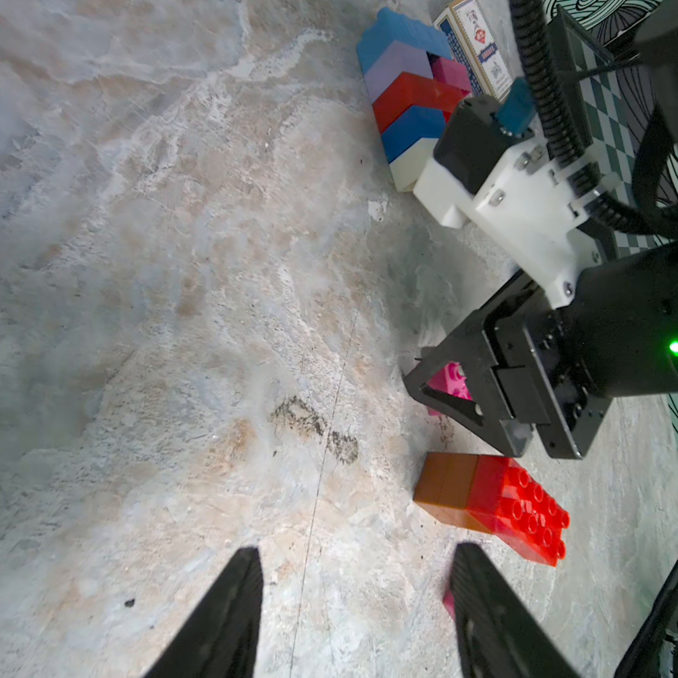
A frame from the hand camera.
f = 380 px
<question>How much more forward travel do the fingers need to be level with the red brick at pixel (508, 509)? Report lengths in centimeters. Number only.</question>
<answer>7.5</answer>
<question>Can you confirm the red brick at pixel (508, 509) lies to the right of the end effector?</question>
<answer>yes</answer>
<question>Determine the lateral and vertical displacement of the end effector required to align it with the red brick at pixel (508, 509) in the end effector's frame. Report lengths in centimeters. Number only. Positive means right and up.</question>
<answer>7.8, -7.0</answer>
